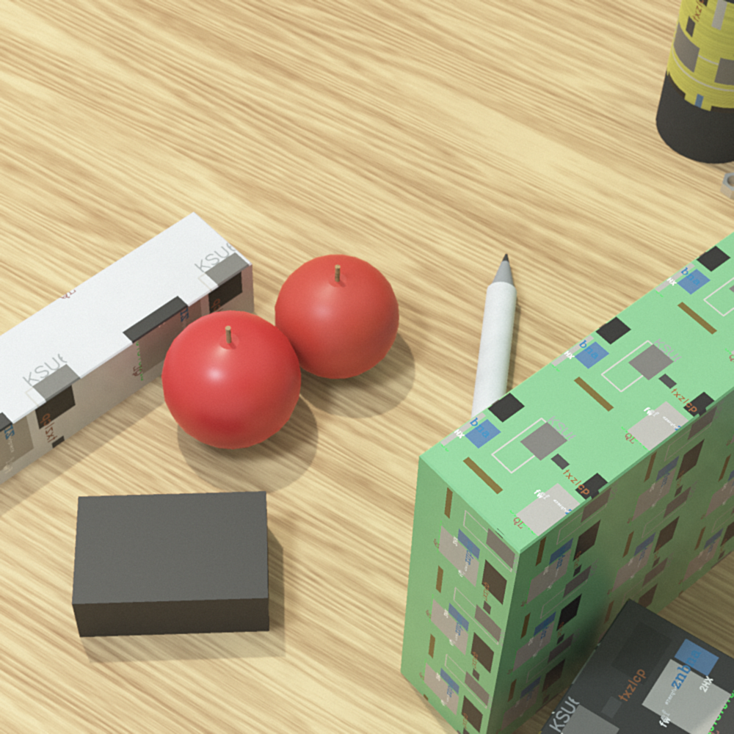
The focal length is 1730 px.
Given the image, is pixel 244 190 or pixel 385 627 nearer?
pixel 385 627

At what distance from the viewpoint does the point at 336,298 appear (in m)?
0.832

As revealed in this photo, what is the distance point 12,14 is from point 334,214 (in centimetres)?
24.5

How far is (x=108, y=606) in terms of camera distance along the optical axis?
2.500 ft

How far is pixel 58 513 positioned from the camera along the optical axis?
2.697 feet

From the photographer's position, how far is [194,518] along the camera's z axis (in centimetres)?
78.6

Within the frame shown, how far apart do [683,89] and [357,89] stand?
0.186m

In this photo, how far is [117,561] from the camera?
2.531 feet

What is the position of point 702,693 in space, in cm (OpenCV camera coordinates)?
(13.6, 13.2, 70.0)

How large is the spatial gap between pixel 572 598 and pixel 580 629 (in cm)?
4.2

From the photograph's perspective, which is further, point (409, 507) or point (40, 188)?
point (40, 188)

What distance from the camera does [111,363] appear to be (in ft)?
2.729

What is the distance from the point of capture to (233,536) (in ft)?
2.560

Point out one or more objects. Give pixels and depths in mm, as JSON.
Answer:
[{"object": "block", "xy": [171, 564], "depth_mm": 771}]

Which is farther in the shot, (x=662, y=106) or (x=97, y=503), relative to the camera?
(x=662, y=106)

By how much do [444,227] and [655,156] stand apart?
0.432 feet

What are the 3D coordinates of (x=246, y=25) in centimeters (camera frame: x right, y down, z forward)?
(-7.1, -20.2, 102.3)

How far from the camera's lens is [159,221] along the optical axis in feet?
3.056
